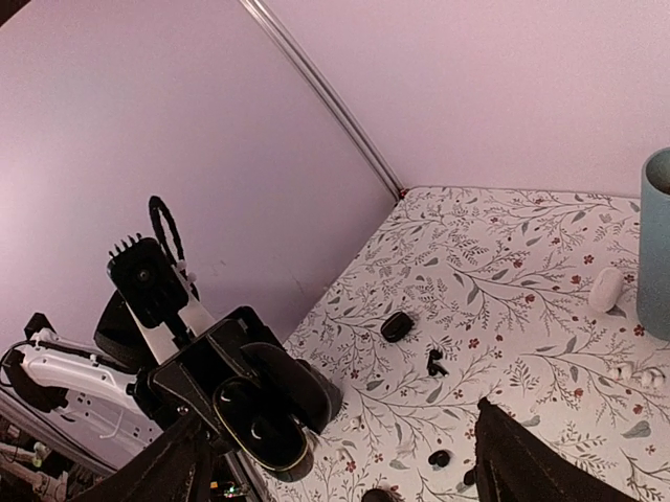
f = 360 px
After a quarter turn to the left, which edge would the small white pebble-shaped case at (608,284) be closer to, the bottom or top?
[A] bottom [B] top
[B] top

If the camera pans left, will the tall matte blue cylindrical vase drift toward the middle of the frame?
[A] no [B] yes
[A] no

